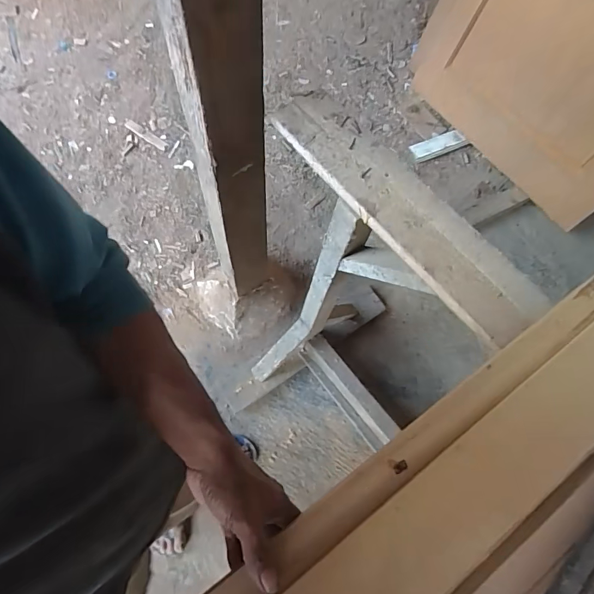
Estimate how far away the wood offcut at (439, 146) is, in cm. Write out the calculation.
Edge pixels: (413, 157), (465, 137)
Actual span ≈ 23.2 cm
Span in pixels = √((465 − 413)² + (157 − 137)²) = 56 px
Focal length ≈ 410 px
Distance = focal length × actual span / span in pixels = 410 × 23.2 / 56 = 169.9 cm
